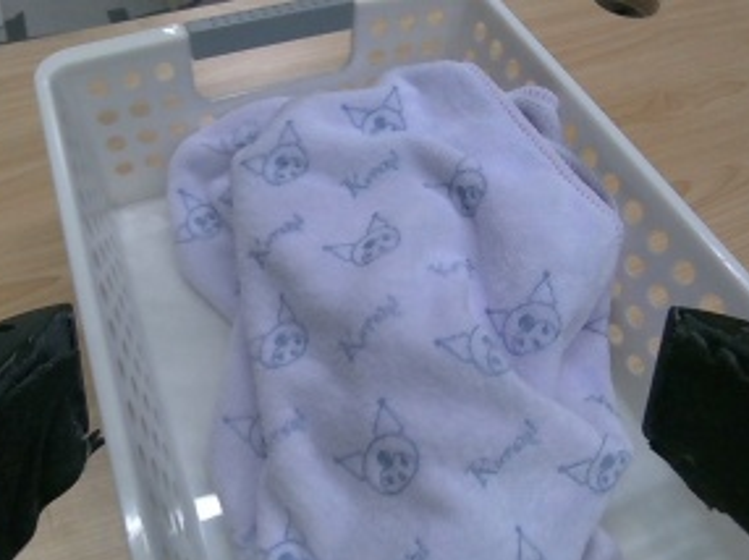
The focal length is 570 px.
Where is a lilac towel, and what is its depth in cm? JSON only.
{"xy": [401, 244], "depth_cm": 20.8}
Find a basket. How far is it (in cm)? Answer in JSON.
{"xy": [124, 103], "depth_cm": 25.6}
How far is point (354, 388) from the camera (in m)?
0.189
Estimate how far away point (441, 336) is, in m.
0.185
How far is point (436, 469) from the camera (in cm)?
17.5
